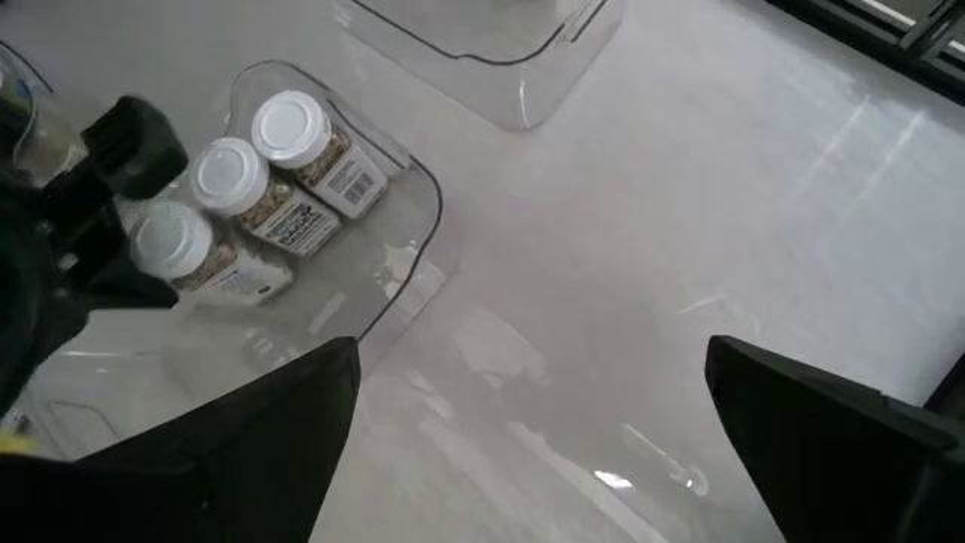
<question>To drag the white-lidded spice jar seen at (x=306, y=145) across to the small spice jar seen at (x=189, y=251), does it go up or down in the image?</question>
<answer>down</answer>
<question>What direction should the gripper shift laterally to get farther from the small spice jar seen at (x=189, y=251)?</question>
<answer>right</answer>
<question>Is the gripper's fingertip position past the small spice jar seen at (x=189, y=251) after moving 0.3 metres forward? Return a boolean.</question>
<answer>true</answer>
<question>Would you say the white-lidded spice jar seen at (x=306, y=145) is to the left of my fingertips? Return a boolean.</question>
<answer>true</answer>
